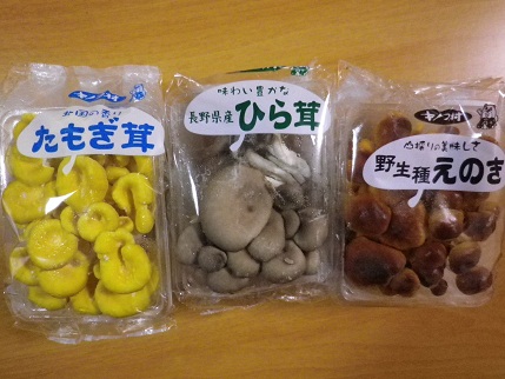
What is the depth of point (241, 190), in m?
0.28
